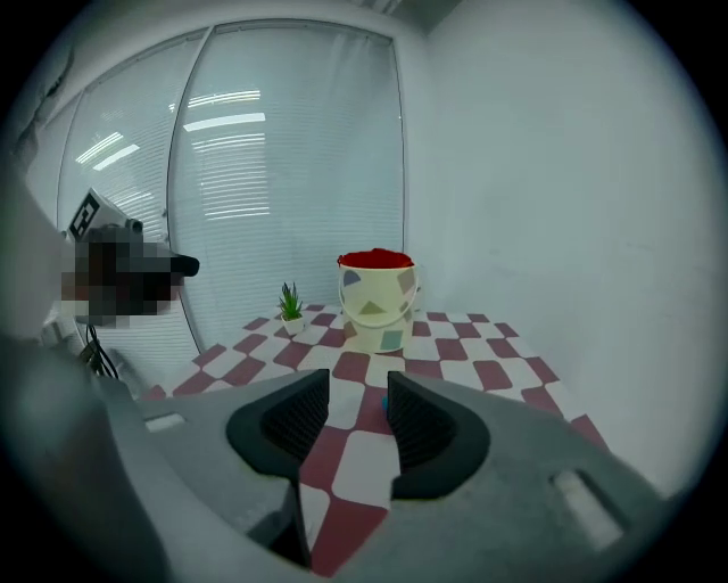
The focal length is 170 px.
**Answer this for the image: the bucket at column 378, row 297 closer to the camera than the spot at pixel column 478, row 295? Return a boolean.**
true

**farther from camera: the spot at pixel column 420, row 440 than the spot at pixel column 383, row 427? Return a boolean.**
false

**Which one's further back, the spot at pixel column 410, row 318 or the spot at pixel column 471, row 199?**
the spot at pixel column 471, row 199

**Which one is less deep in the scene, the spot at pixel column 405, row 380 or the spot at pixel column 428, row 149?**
the spot at pixel column 405, row 380

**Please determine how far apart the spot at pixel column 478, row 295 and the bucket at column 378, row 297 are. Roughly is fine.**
73 centimetres

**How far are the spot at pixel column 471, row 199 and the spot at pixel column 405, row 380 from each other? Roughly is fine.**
97 centimetres

